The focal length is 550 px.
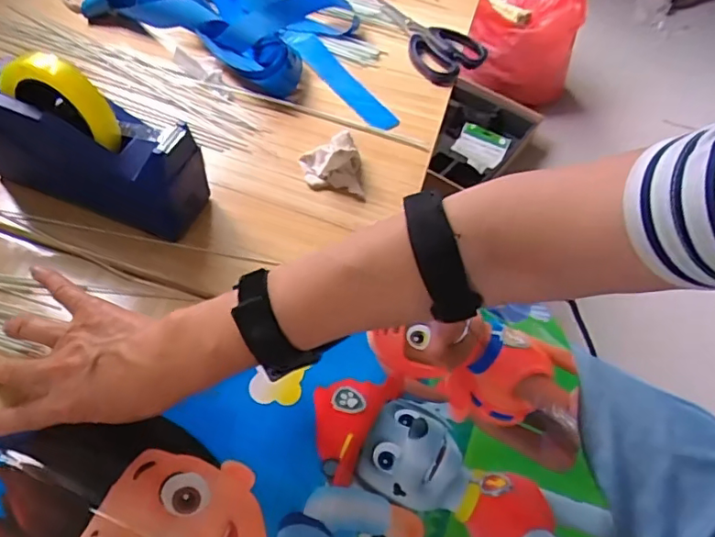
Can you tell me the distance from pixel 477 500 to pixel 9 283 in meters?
0.422

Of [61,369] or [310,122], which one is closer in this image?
[61,369]

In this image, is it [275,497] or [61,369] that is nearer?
[61,369]

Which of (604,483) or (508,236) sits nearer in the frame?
(508,236)

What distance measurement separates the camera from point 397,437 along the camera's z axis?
0.428m

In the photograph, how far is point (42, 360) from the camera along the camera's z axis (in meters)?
0.361

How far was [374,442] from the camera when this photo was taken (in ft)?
1.390

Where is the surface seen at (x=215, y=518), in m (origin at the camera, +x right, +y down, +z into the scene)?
(-0.099, 0.174, 0.374)

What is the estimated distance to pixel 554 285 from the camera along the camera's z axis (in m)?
0.292

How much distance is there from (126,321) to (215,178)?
0.231 m

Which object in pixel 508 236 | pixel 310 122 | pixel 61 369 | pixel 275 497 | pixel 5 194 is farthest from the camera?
pixel 310 122

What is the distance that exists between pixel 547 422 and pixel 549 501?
5.7 centimetres

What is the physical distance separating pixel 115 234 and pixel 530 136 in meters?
1.086

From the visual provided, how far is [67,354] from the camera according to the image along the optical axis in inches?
13.91

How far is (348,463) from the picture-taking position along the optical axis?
1.351ft

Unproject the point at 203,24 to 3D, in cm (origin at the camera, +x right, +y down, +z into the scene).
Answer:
(-18.8, -29.5, 65.9)

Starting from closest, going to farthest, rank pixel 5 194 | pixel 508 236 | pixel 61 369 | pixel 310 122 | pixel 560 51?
pixel 508 236 → pixel 61 369 → pixel 5 194 → pixel 310 122 → pixel 560 51

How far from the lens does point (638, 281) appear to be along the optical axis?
10.69 inches

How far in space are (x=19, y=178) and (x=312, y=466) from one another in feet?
1.266

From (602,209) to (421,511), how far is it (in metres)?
0.247

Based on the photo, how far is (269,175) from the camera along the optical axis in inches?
22.42

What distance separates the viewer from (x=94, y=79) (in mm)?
624

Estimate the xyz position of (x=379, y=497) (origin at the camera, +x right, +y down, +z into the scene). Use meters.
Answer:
(0.015, 0.166, 0.400)
